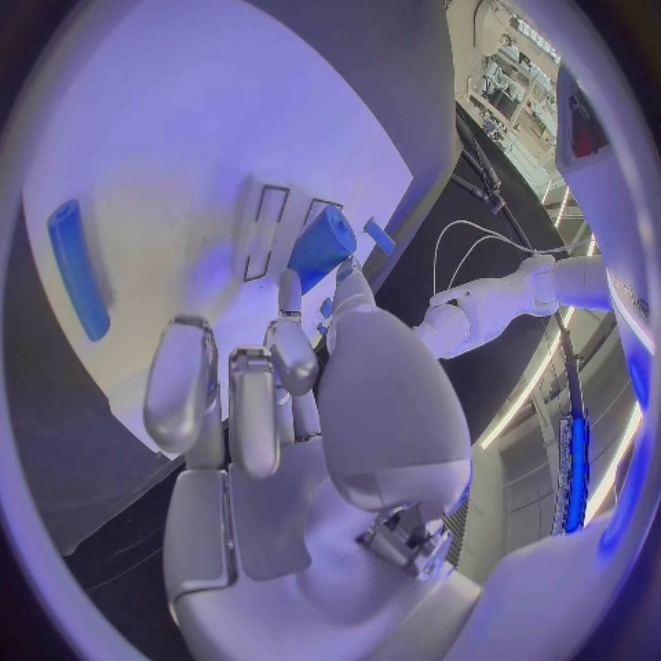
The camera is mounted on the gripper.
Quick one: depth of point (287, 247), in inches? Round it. Roughly 5in.
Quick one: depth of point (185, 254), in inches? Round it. Roughly 3in.
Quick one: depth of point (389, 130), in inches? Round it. Roughly 5in.
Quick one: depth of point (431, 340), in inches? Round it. Roughly 12in.
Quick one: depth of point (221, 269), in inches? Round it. Roughly 4in.
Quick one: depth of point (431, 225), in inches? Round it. Roughly 23in.
